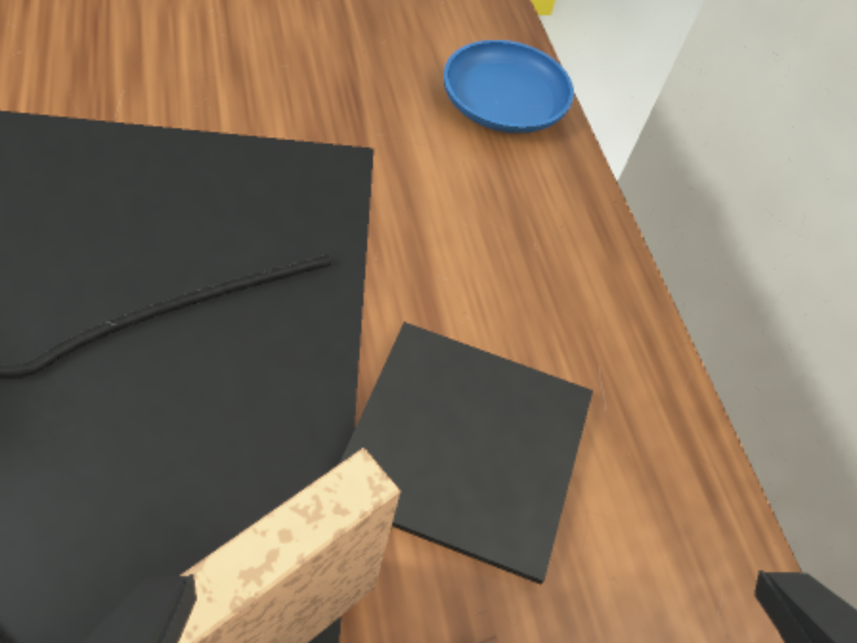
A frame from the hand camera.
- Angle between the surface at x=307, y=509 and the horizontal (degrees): 0°
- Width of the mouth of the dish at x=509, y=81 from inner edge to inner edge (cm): 6.5cm
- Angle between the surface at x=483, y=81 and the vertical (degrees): 90°
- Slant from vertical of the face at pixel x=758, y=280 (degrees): 0°
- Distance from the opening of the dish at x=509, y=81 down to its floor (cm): 0.9cm
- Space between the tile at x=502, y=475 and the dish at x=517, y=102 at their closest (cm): 12.6cm
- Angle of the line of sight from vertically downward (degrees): 35°
